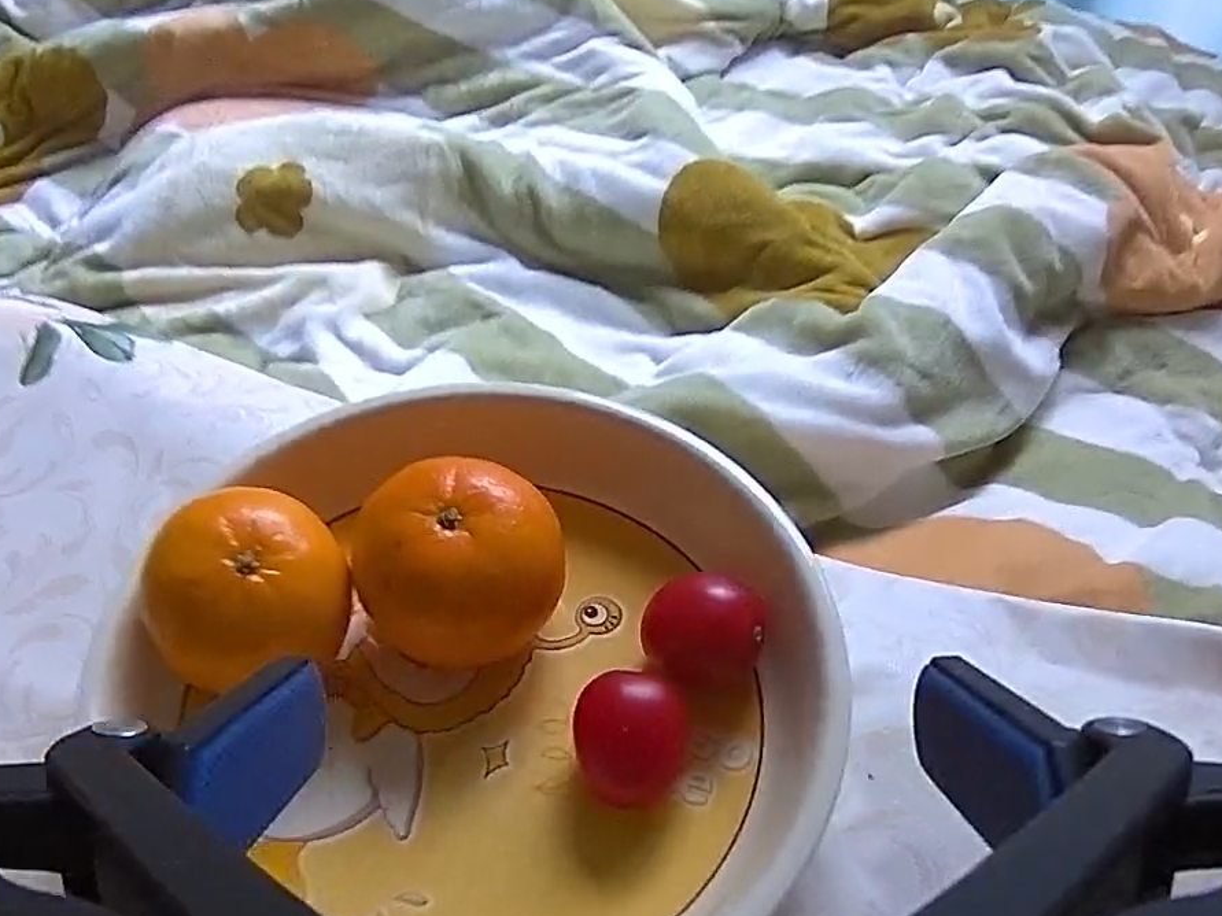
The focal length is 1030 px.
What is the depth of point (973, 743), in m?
0.112
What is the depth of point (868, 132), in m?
0.811
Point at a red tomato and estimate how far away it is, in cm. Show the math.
Pixel: (632, 720)
Edges: (573, 739), (687, 739)
Span in the image = 687 - 573 = 114 px
Real span ≈ 2.7 cm
Depth = focal length · real span / span in the image = 1030 · 2.7 / 114 = 24.4 cm
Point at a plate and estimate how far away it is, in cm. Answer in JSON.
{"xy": [449, 819], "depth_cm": 24.2}
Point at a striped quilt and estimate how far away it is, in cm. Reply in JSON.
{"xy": [1044, 299], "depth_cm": 61.0}
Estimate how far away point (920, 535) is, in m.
0.499
